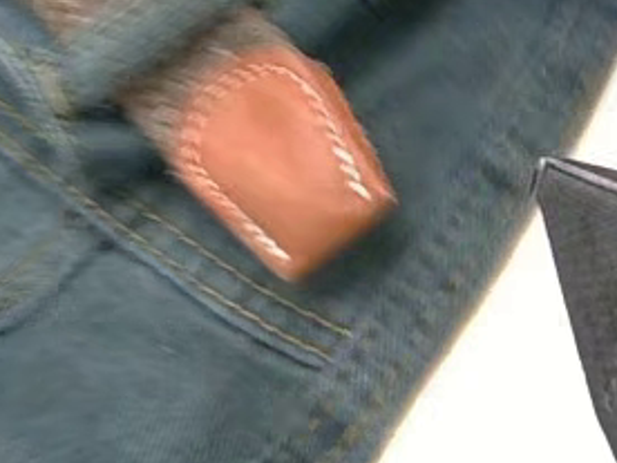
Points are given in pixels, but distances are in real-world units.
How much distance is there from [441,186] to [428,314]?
23mm

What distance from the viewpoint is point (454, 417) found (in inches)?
6.39

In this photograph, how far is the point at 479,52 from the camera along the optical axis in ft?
0.56

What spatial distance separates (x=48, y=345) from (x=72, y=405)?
1.3cm

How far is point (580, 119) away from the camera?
6.75 inches

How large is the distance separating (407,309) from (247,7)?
0.06m

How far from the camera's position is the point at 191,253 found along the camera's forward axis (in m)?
0.17

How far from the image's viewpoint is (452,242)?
161 millimetres

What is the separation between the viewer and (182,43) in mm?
158

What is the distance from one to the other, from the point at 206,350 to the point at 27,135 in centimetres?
5.5

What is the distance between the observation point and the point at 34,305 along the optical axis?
168 millimetres

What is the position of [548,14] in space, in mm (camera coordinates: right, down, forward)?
(46, -42, 171)

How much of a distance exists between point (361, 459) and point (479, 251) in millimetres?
42

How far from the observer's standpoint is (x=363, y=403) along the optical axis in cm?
15.9

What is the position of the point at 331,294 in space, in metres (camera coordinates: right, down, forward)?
(0.004, 0.011, 0.162)

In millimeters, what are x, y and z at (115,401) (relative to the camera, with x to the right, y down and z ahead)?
(-36, 31, 162)

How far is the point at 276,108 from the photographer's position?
0.15 meters

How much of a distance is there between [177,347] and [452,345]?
0.05 meters
